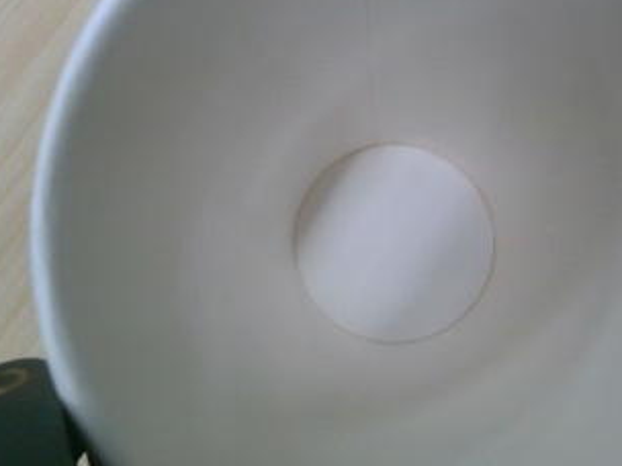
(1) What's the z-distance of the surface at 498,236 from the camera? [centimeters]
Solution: 10.4 cm
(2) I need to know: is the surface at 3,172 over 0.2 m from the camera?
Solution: no
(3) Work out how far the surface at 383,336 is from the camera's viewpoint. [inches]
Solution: 4.5 in
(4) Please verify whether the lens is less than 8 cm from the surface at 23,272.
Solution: no
